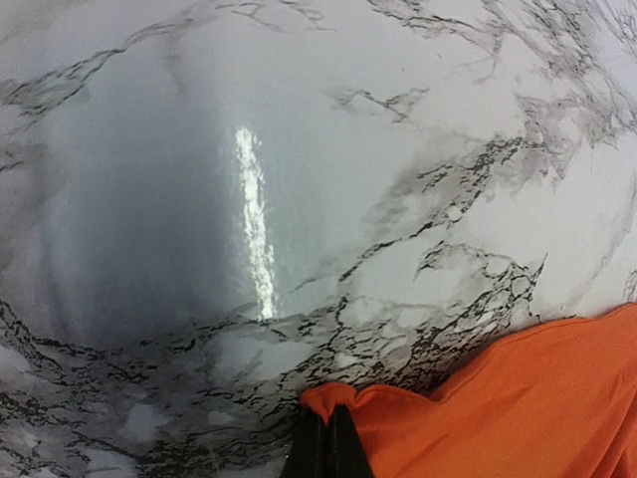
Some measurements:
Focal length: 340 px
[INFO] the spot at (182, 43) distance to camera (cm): 7.6
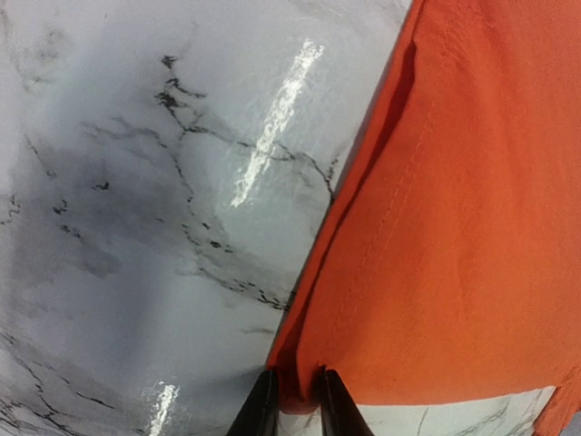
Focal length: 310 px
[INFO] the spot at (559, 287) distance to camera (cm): 13.3
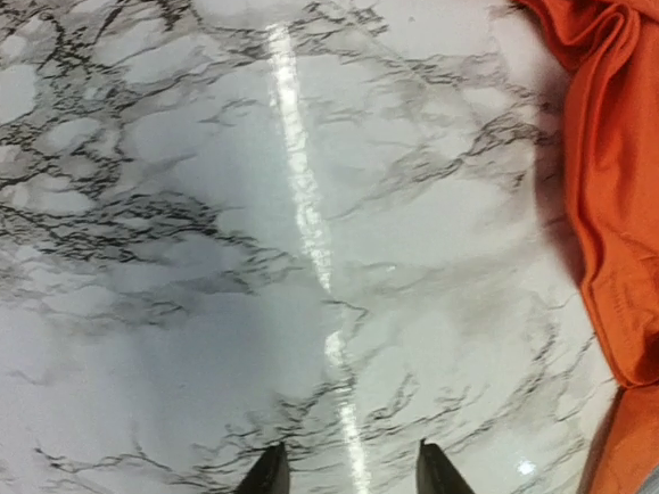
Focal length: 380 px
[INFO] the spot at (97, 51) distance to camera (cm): 10.3
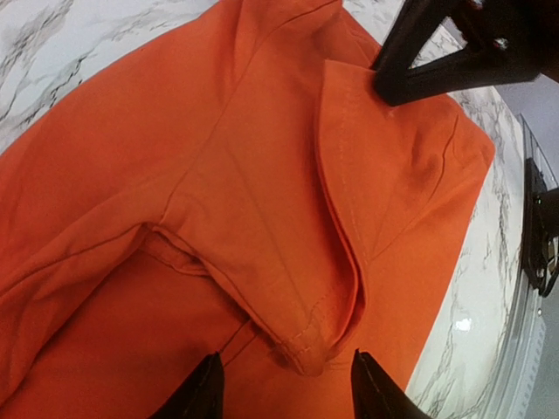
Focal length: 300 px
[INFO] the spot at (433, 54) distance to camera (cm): 26.5
